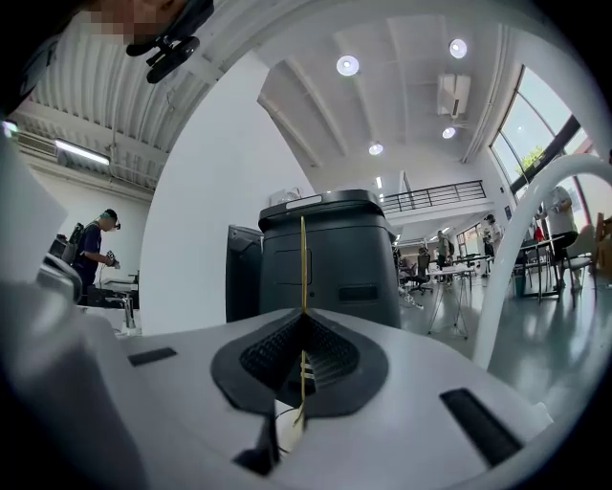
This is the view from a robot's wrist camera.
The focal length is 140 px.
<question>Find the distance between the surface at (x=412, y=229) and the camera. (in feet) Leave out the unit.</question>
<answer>14.5</answer>
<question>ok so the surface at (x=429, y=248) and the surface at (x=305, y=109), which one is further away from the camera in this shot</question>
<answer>surface at (x=429, y=248)</answer>
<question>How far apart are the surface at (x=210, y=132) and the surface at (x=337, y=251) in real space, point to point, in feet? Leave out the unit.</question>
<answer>2.0</answer>
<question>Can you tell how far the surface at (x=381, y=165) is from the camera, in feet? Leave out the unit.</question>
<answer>15.4</answer>
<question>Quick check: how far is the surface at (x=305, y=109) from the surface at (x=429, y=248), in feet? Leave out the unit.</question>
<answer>20.2</answer>
